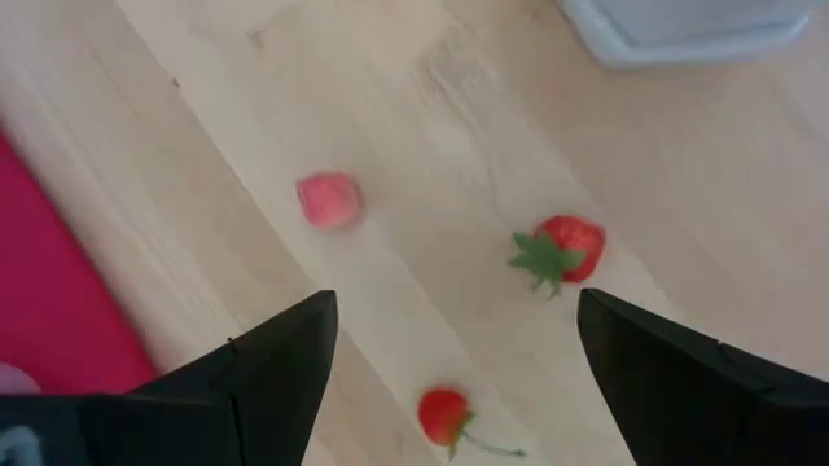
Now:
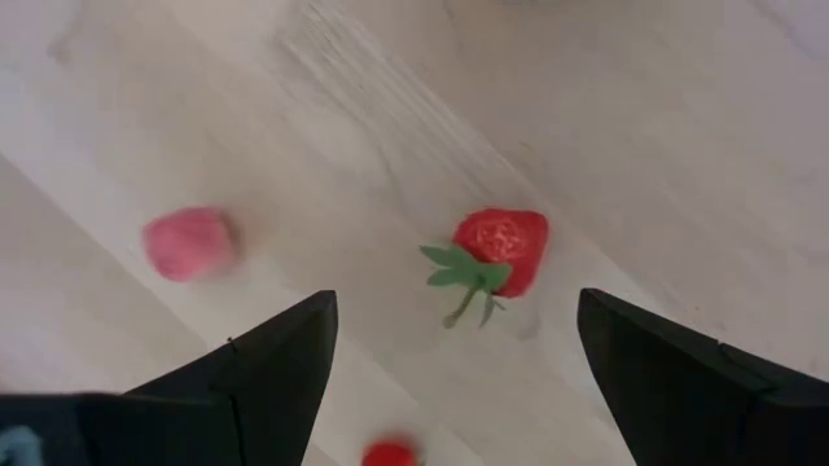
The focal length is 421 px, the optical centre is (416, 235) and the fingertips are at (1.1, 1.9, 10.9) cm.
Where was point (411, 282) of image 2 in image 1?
[488, 261]
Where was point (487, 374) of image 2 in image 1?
[535, 345]
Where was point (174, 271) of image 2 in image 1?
[320, 216]
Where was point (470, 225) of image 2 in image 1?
[549, 225]
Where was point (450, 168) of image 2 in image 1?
[538, 180]
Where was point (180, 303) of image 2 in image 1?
[303, 249]
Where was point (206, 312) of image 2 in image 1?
[321, 259]
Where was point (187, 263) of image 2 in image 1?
[331, 212]
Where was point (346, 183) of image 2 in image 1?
[453, 177]
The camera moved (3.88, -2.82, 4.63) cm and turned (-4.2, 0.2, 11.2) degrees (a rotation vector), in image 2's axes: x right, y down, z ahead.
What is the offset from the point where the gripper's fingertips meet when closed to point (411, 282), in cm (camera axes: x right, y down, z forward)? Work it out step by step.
In image 1: (488, 261)
Lens distortion: small
With the camera's turn undone = (488, 261) rotated by (4.2, -0.2, -11.2) degrees = (487, 216)
Parallax in x = 487 - 411 = 76 px
Pixels from centre = 487 - 416 = 71 px
Depth = (focal length * move right - pixels from centre * move ahead) / parallax = (421 * 3.88 - 71 * 4.63) / 76 = (1633.48 - 328.73) / 76 = 1304.75 / 76 = 17.2 cm
Right of the camera = (x - centre x) * depth / focal length = (411 - 416) * 17.2 / 421 = -0.2 cm
Down from the camera = (y - centre y) * depth / focal length = (282 - 235) * 17.2 / 421 = 1.9 cm
Offset = (right, down, depth) - fingertips = (-0.2, 1.9, 17.2) - (1.1, 1.9, 10.9) = (-1.3, 0.0, 6.3) cm
Would the fingertips close on that exact spot? no
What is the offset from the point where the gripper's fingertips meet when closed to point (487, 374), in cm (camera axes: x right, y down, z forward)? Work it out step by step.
In image 1: (535, 345)
Lens distortion: small
With the camera's turn undone = (535, 345) rotated by (4.2, -0.2, -11.2) degrees = (548, 288)
Parallax in y = 288 - 374 = -86 px
Pixels from centre = 288 - 235 = 53 px
Depth = (focal length * move down - pixels from centre * move ahead) / parallax = (421 * (-2.82) - 53 * 4.63) / (-86) = (-1187.22 - 245.39) / (-86) = -1432.61 / (-86) = 16.7 cm
Right of the camera = (x - centre x) * depth / focal length = (487 - 416) * 16.7 / 421 = 2.8 cm
Down from the camera = (y - centre y) * depth / focal length = (374 - 235) * 16.7 / 421 = 5.5 cm
Offset = (right, down, depth) - fingertips = (2.8, 5.5, 16.7) - (1.1, 1.9, 10.9) = (1.7, 3.6, 5.8) cm
Would the fingertips close on that exact spot? no
